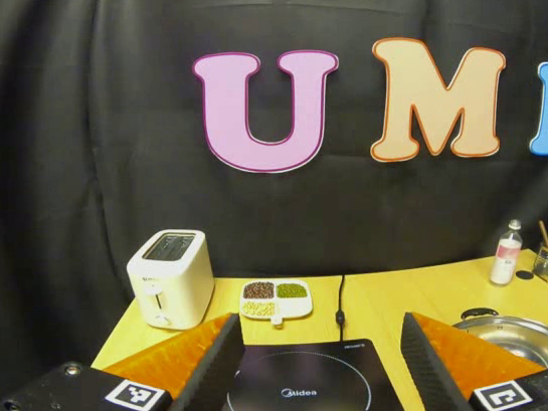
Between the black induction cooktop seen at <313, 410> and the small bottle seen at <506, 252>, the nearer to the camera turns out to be the black induction cooktop.
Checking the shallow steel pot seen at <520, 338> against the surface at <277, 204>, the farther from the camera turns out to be the surface at <277, 204>.
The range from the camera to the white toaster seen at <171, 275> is 50.5 centimeters.
